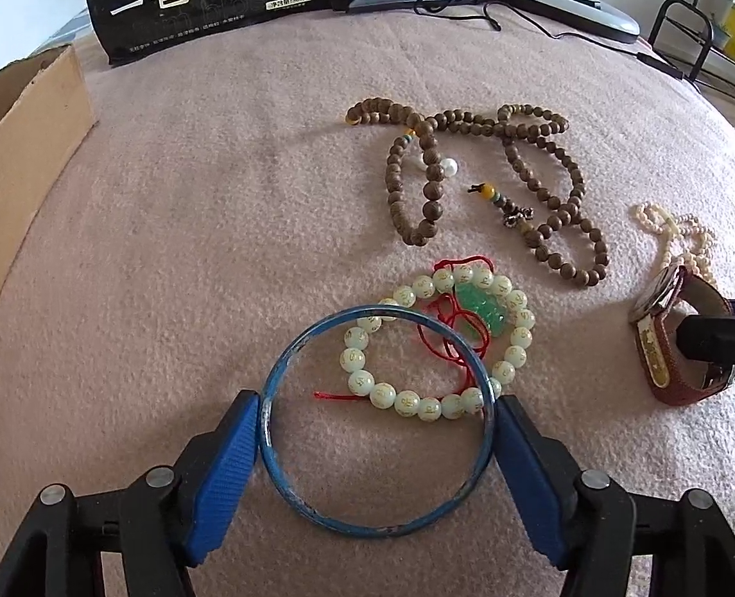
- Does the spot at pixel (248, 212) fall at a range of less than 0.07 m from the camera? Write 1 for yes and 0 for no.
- 0
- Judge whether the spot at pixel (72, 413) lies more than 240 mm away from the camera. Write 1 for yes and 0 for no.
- 0
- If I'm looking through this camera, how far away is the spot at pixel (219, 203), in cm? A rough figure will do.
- Its depth is about 16 cm.
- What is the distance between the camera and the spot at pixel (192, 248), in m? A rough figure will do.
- Its depth is about 0.15 m.
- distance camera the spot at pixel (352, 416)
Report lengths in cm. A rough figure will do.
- 12 cm.
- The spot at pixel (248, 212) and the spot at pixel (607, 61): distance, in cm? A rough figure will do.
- ~39 cm
